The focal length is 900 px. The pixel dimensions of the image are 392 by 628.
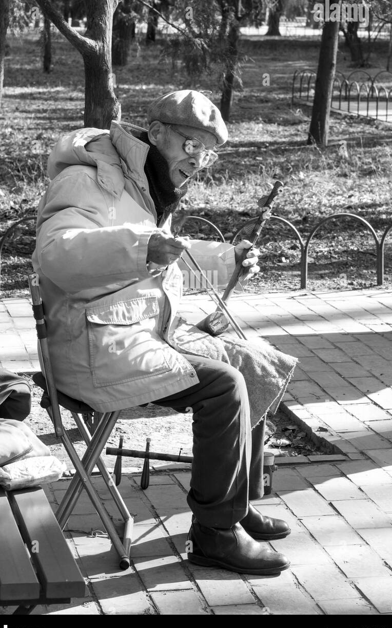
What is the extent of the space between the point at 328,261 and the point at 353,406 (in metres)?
3.76

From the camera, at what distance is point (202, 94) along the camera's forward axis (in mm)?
3598

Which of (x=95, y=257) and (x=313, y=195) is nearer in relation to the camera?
(x=95, y=257)

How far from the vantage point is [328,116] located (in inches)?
575

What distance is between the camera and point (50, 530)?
254 centimetres

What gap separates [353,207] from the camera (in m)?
10.3

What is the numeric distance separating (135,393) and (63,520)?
640 millimetres

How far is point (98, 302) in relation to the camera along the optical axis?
122 inches

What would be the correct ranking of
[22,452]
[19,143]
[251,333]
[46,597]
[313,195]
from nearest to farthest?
[46,597] < [22,452] < [251,333] < [313,195] < [19,143]

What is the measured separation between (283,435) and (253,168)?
8507mm

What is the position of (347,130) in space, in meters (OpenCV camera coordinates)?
(2.77, -3.36, 16.39)

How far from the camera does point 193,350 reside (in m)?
3.48

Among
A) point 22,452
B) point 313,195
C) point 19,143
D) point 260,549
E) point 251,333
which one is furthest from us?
point 19,143

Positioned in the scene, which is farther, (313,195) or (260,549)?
(313,195)

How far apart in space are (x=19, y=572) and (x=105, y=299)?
1.09 meters

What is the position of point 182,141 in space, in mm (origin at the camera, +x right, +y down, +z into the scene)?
(-50, -634, 3286)

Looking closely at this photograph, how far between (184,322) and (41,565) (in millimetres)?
1562

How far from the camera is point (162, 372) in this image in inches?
123

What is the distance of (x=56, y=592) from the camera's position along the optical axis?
2297mm

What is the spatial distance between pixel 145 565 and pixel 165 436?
1.38 metres

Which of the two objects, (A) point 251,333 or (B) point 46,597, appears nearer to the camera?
(B) point 46,597

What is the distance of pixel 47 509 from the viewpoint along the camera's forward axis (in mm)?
2654

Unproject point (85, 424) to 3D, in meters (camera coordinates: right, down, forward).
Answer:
(-0.47, 0.47, 3.81)
